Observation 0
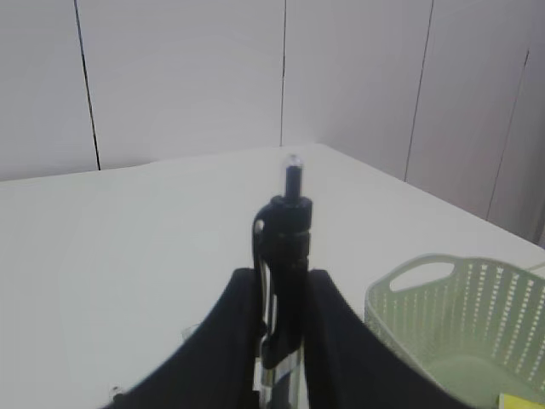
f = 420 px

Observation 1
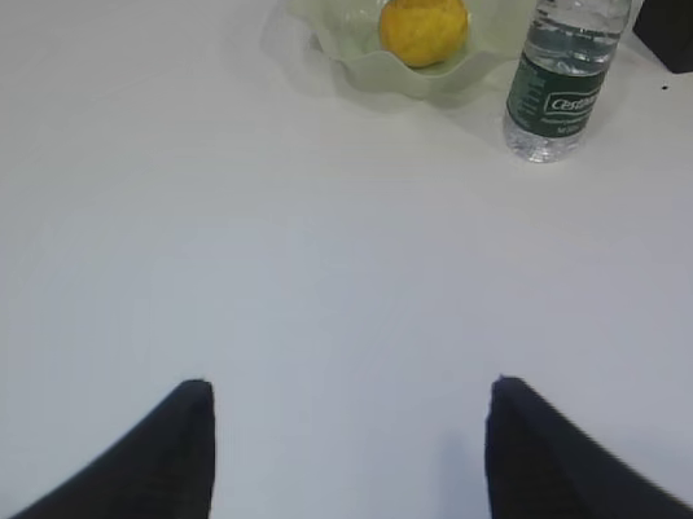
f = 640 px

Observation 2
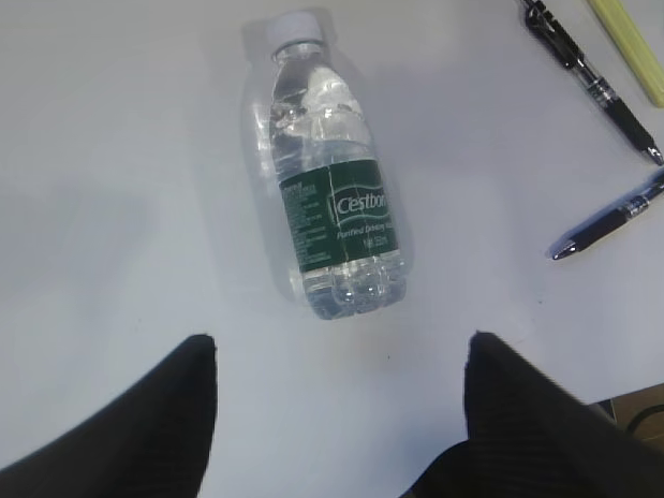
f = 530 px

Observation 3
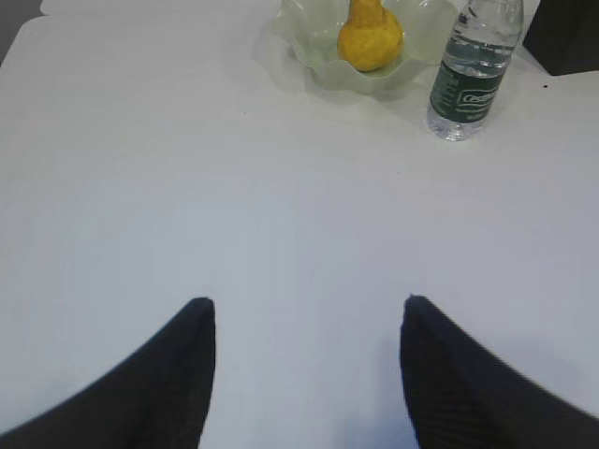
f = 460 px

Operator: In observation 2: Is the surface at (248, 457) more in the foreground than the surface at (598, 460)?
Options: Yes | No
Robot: No
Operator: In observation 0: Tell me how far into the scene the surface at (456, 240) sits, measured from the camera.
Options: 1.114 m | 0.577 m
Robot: 0.577 m
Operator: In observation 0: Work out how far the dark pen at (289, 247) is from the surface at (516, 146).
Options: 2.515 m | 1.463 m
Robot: 1.463 m
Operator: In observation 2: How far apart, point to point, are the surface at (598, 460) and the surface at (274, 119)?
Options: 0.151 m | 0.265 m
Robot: 0.265 m
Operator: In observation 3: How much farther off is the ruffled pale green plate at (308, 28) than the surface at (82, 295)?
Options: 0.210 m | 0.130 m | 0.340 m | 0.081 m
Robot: 0.210 m
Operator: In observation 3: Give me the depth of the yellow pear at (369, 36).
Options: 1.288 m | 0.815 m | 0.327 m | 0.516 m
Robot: 0.516 m
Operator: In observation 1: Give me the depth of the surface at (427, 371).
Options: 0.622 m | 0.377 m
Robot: 0.377 m
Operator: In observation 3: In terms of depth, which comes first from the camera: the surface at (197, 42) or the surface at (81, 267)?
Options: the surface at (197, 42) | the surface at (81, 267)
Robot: the surface at (81, 267)
